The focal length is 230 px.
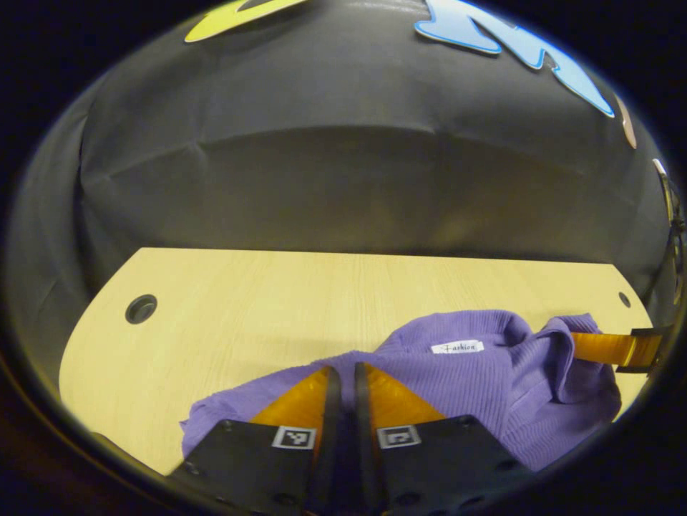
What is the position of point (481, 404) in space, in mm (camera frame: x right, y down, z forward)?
(89, 108, 99)

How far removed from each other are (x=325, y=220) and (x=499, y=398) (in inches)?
11.52

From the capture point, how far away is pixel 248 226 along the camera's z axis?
0.318 meters

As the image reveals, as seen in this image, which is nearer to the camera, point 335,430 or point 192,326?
point 335,430

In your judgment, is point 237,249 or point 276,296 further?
point 237,249

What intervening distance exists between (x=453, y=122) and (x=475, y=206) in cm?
13.0

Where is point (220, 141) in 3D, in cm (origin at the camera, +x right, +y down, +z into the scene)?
(-16.9, -18.3, 24.4)

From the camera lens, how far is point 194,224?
32.3 cm

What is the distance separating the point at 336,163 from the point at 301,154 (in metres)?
0.045

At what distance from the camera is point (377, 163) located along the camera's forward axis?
0.825 feet

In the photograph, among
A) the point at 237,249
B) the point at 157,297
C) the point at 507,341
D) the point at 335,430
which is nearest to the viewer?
the point at 335,430

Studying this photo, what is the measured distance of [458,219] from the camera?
28.0 cm

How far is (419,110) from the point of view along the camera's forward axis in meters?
0.204

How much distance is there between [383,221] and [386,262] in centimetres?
6.3

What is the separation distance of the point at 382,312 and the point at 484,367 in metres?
0.122

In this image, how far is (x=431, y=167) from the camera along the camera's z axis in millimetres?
242

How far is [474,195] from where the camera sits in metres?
0.252

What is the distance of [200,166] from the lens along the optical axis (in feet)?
0.873

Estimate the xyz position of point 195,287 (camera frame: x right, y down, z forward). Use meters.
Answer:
(-0.193, 0.042, 0.252)

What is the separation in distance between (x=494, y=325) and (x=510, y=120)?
0.892 feet

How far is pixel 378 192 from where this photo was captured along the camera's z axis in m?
0.274

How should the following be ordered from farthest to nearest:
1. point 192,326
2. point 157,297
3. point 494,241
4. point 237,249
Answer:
1. point 237,249
2. point 494,241
3. point 157,297
4. point 192,326

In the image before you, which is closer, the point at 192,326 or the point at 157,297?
the point at 192,326
